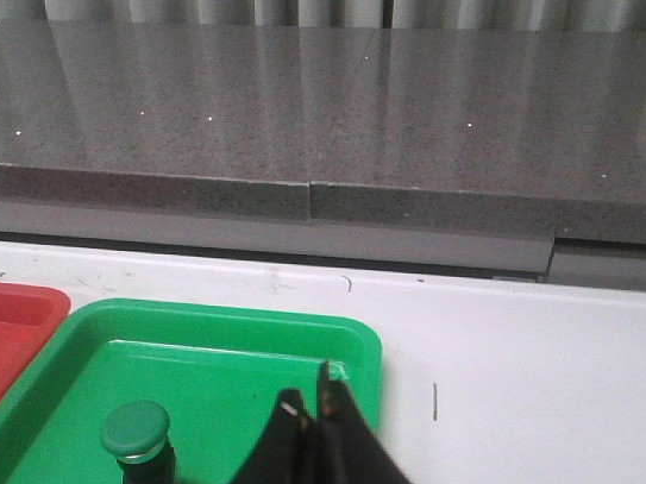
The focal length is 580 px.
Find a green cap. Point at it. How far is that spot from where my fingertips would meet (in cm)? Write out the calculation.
Where the fingertips would meet: at (318, 432), depth ≈ 11.7 cm
Green cap: at (133, 433), depth ≈ 32.4 cm
Ahead = object depth - fingertip depth = 32.4 - 11.7 = 20.7 cm
Right of the fingertips ≈ -9.6 cm
Down from the fingertips ≈ 5.7 cm
Total distance = √(ahead² + right² + down²) = √(20.7² + (-9.6)² + 5.7²) = 23.5 cm
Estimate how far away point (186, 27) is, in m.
1.079
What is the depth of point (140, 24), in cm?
110.3
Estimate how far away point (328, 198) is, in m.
0.547
